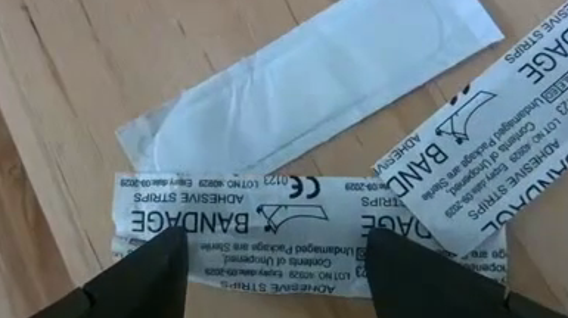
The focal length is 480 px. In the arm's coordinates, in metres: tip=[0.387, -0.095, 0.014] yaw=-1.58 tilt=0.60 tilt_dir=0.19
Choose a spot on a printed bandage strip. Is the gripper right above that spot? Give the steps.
Printed bandage strip: at (307, 236)
Going straight down, the gripper lands at: (280, 258)
Error right in the picture ~ 0.006 m
Error up in the picture ~ 0.005 m
Picture right, in the arm's axes = (cos(yaw), sin(yaw)) = (cos(-1.58), sin(-1.58)) = (-0.009, -1.000)
Picture up, in the arm's axes = (-sin(yaw), cos(yaw)) = (1.000, -0.009)
Move = error right * picture right + error up * picture up = 0.006 * (-0.009, -1.000) + 0.005 * (1.000, -0.009) = (0.005, -0.006) m
Goal = tip + move = (0.387, -0.095) + (0.005, -0.006) = (0.392, -0.101) m
Distance to move = sqrt(0.005**2 + (-0.006)**2) = 0.008 m
Lined up (within 0.02 m)? 0.008 < 0.02, so yes
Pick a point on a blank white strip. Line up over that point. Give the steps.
Blank white strip: at (314, 53)
Going straight down, the gripper lands at: (280, 258)
Error right in the picture ~ 0.010 m
Error up in the picture ~ 0.049 m
Picture right, in the arm's axes = (cos(yaw), sin(yaw)) = (cos(-1.58), sin(-1.58)) = (-0.009, -1.000)
Picture up, in the arm's axes = (-sin(yaw), cos(yaw)) = (1.000, -0.009)
Move = error right * picture right + error up * picture up = 0.010 * (-0.009, -1.000) + 0.049 * (1.000, -0.009) = (0.049, -0.010) m
Goal = tip + move = (0.387, -0.095) + (0.049, -0.010) = (0.436, -0.105) m
Distance to move = sqrt(0.049**2 + (-0.010)**2) = 0.050 m
Lined up to begin with (within 0.02 m)? 0.050 >= 0.02, so no
